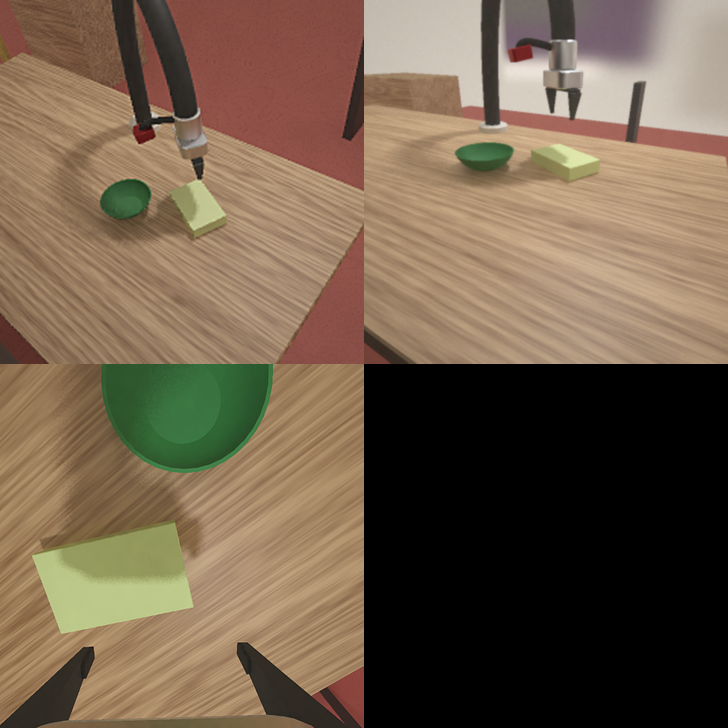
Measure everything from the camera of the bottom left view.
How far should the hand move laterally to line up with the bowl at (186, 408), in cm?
1.9 cm right or so.
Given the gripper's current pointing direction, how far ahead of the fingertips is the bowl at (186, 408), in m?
It's 0.091 m.
